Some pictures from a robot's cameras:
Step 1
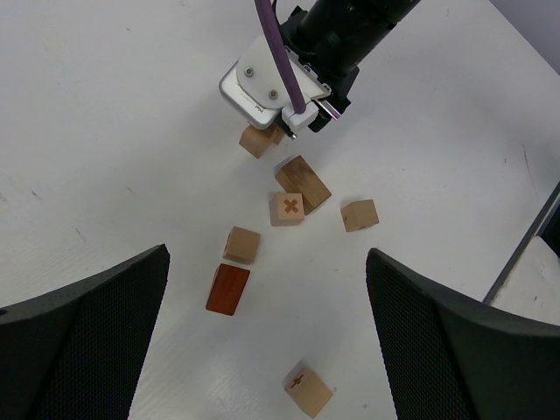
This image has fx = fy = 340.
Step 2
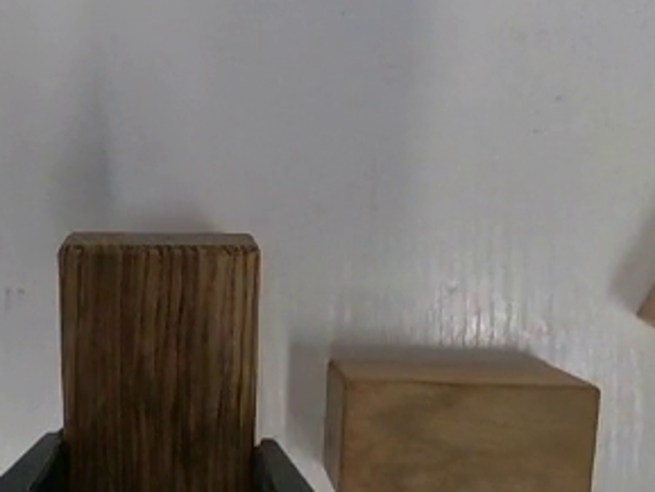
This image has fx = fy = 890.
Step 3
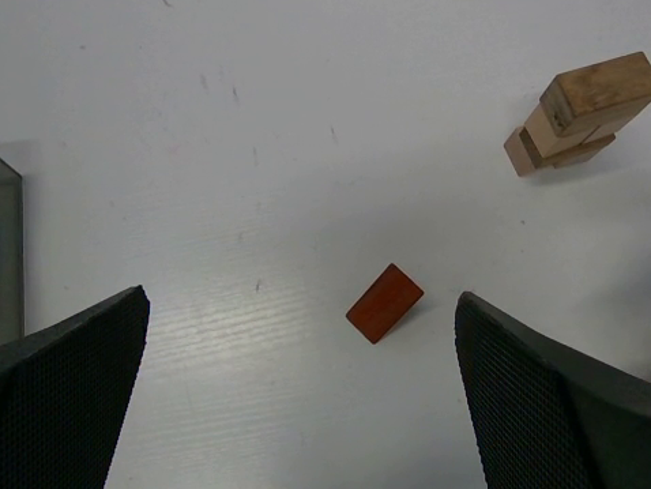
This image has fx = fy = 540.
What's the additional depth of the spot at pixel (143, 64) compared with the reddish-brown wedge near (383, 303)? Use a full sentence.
Depth-wise, the spot at pixel (143, 64) exceeds the reddish-brown wedge near (383, 303) by 0.067 meters.

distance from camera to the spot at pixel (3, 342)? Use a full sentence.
Seen from the camera, the spot at pixel (3, 342) lies at a depth of 0.363 meters.

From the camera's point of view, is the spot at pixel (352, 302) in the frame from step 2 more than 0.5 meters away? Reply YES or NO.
NO

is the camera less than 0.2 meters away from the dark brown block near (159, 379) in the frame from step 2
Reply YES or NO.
YES

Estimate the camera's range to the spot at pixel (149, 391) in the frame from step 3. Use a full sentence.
The estimated depth of the spot at pixel (149, 391) in the frame from step 3 from the camera is 0.371 meters.

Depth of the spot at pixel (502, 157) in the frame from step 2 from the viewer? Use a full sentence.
From where the picture was taken, the spot at pixel (502, 157) in the frame from step 2 is about 0.235 meters away.

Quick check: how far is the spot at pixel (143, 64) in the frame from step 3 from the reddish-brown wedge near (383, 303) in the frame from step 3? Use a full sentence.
The distance separating the spot at pixel (143, 64) in the frame from step 3 and the reddish-brown wedge near (383, 303) in the frame from step 3 is roughly 0.277 meters.

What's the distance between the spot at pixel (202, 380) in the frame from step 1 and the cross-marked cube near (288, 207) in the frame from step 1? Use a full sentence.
As the crow flies, the spot at pixel (202, 380) in the frame from step 1 to the cross-marked cube near (288, 207) in the frame from step 1 is 0.191 meters.

